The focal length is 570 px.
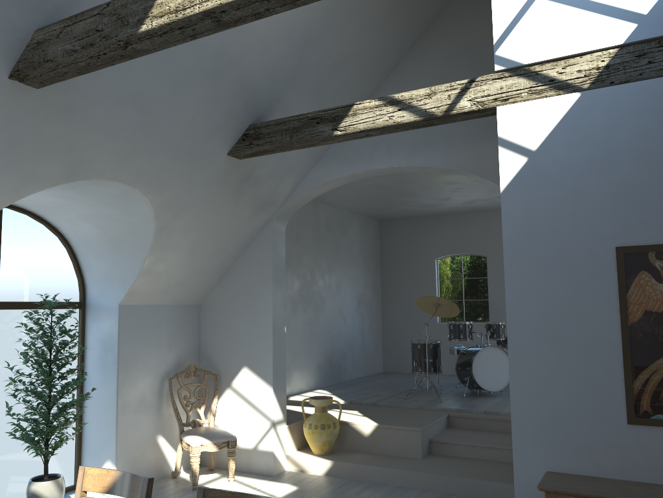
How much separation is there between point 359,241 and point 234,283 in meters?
4.35

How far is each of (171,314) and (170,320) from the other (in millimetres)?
71

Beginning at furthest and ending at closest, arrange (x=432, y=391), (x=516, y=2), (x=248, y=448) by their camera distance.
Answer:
(x=432, y=391), (x=248, y=448), (x=516, y=2)

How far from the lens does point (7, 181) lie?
12.6 feet

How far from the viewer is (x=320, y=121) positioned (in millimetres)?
4614

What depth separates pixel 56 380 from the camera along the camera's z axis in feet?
17.1

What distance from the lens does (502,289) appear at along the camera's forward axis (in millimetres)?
10092

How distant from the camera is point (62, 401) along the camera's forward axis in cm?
565

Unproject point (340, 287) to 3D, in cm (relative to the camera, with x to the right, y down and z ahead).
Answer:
(16, 66, 977)

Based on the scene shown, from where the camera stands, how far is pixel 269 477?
598 centimetres

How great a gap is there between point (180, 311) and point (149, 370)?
74 centimetres

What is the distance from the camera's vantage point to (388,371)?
1101 centimetres

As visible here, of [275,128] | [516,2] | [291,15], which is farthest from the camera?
[275,128]

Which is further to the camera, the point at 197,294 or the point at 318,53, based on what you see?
the point at 197,294

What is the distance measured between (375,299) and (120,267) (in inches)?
241

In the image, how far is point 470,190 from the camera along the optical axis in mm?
8577

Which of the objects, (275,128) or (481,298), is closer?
(275,128)

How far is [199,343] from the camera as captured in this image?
6.63m

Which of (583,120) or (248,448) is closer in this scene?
(583,120)

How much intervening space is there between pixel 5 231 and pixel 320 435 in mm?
3690

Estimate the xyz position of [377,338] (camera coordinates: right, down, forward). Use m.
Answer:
(0.88, 1.71, 10.94)

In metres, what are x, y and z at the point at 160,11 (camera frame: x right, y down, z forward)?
(-0.82, -1.14, 2.75)

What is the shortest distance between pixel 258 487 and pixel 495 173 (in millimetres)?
3761
